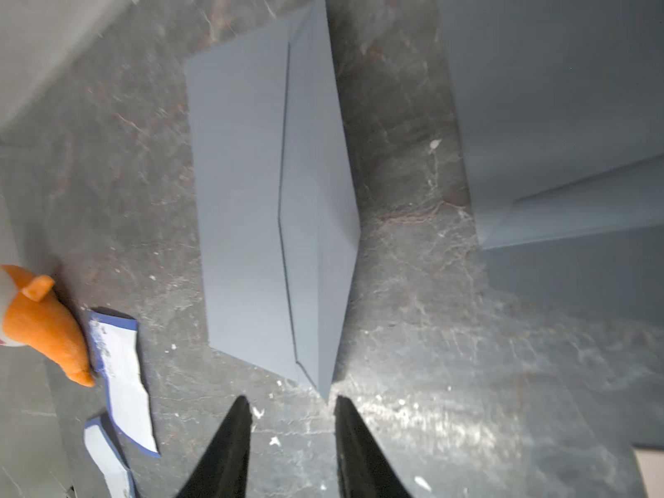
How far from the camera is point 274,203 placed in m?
0.178

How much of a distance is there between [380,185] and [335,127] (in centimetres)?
3.9

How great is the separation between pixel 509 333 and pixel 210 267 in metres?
0.195

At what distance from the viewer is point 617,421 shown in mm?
127

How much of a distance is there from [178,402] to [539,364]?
0.309 m

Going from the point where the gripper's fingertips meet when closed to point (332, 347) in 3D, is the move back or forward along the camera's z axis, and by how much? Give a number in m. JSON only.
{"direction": "forward", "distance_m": 0.084}

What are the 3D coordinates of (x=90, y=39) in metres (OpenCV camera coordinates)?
(-0.231, -0.187, 0.237)

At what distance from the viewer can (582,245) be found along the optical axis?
0.121m

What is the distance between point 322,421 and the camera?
0.635ft

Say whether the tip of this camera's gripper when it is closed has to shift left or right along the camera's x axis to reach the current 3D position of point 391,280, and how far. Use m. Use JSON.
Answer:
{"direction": "right", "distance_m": 0.042}

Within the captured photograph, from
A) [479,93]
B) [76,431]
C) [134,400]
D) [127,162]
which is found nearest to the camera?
[479,93]

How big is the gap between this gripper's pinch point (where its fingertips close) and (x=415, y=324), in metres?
0.082

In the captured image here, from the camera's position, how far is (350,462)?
6.9cm

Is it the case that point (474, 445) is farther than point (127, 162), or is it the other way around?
point (127, 162)

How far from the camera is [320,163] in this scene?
16.0cm

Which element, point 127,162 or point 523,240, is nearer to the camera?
point 523,240

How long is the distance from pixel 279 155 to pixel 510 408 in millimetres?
172

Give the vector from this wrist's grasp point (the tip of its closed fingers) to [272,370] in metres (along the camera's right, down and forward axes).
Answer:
(-0.034, 0.034, 0.111)

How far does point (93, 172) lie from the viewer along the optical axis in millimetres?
274

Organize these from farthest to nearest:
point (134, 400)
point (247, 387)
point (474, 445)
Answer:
point (134, 400)
point (247, 387)
point (474, 445)

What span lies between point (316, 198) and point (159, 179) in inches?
6.18

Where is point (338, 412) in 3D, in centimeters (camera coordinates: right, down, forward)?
(0.1, 4.7, 8.7)

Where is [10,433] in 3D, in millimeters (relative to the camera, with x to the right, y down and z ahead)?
(-656, 352, 483)

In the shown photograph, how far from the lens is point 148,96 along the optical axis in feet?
0.705

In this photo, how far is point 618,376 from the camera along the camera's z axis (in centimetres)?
12.5

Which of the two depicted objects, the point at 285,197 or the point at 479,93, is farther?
the point at 285,197

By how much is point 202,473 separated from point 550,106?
6.23 inches
